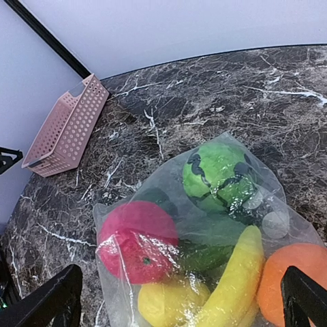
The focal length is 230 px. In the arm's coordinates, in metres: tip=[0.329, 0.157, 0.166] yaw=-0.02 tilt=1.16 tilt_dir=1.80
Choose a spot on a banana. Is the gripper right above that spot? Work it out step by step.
Banana: at (232, 279)
Where the gripper would land: (240, 293)
Gap right in the image ~ -0.006 m
Gap up in the image ~ 0.013 m
Image right, in the arm's axes = (cos(yaw), sin(yaw)) = (cos(-0.02), sin(-0.02)) = (1.000, -0.020)
Image up, in the arm's axes = (-sin(yaw), cos(yaw)) = (0.020, 1.000)
Move = gap right * image right + gap up * image up = -0.006 * (1.000, -0.020) + 0.013 * (0.020, 1.000) = (-0.006, 0.013) m
Goal = tip + move = (0.329, 0.157) + (-0.006, 0.013) = (0.323, 0.170) m
Distance to move = sqrt((-0.006)**2 + 0.013**2) = 0.014 m
Lined up (within 0.02 m)? 0.014 < 0.02, so yes
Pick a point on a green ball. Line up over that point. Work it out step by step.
Green ball: at (216, 173)
Where the gripper would land: (240, 293)
Gap right in the image ~ -0.009 m
Gap up in the image ~ 0.109 m
Image right, in the arm's axes = (cos(yaw), sin(yaw)) = (cos(-0.02), sin(-0.02)) = (1.000, -0.020)
Image up, in the arm's axes = (-sin(yaw), cos(yaw)) = (0.020, 1.000)
Move = gap right * image right + gap up * image up = -0.009 * (1.000, -0.020) + 0.109 * (0.020, 1.000) = (-0.007, 0.109) m
Goal = tip + move = (0.329, 0.157) + (-0.007, 0.109) = (0.322, 0.266) m
Distance to move = sqrt((-0.007)**2 + 0.109**2) = 0.109 m
Already lined up (within 0.02 m)? 0.109 >= 0.02, so no
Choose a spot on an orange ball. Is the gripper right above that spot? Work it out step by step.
Orange ball: at (315, 263)
Where the gripper would land: (240, 293)
Gap right in the image ~ 0.059 m
Gap up in the image ~ 0.012 m
Image right, in the arm's axes = (cos(yaw), sin(yaw)) = (cos(-0.02), sin(-0.02)) = (1.000, -0.020)
Image up, in the arm's axes = (-sin(yaw), cos(yaw)) = (0.020, 1.000)
Move = gap right * image right + gap up * image up = 0.059 * (1.000, -0.020) + 0.012 * (0.020, 1.000) = (0.059, 0.011) m
Goal = tip + move = (0.329, 0.157) + (0.059, 0.011) = (0.388, 0.168) m
Distance to move = sqrt(0.059**2 + 0.011**2) = 0.060 m
Lined up (within 0.02 m)? 0.060 >= 0.02, so no
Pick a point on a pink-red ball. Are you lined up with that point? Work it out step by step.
Pink-red ball: at (137, 242)
Where the gripper would land: (240, 293)
Gap right in the image ~ -0.064 m
Gap up in the image ~ 0.041 m
Image right, in the arm's axes = (cos(yaw), sin(yaw)) = (cos(-0.02), sin(-0.02)) = (1.000, -0.020)
Image up, in the arm's axes = (-sin(yaw), cos(yaw)) = (0.020, 1.000)
Move = gap right * image right + gap up * image up = -0.064 * (1.000, -0.020) + 0.041 * (0.020, 1.000) = (-0.063, 0.042) m
Goal = tip + move = (0.329, 0.157) + (-0.063, 0.042) = (0.266, 0.199) m
Distance to move = sqrt((-0.063)**2 + 0.042**2) = 0.076 m
Lined up (within 0.02 m)? 0.076 >= 0.02, so no
